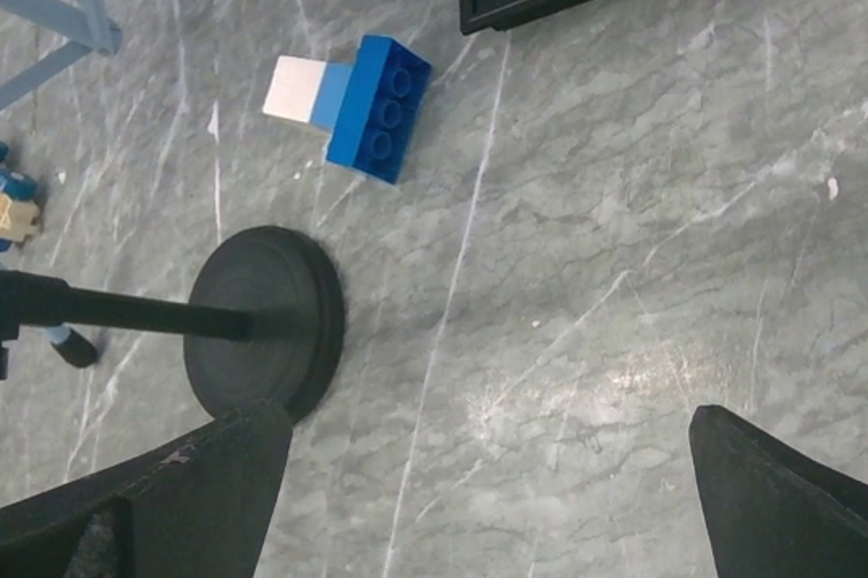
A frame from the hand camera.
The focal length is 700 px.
Question: If the gripper shifted slightly left, as seen from its camera, would its distance to the blue-and-white block located at [305, 94] become larger or smaller?
Answer: Smaller.

Question: If you faced the camera, which of your ears, left or right, would be nearer to the stand located at [258, 321]?
Answer: Right.

